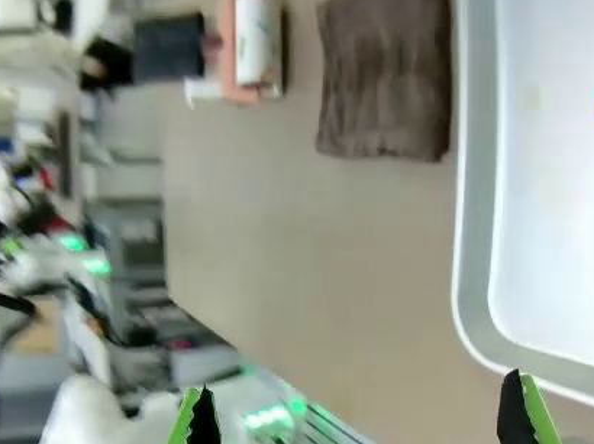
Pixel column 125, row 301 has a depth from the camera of 2154 millimeters.
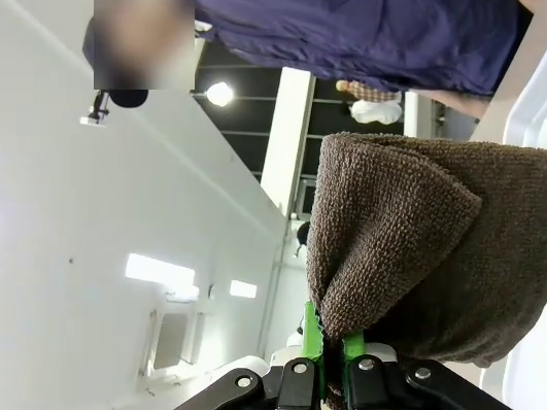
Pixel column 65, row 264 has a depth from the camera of 1918 millimeters.
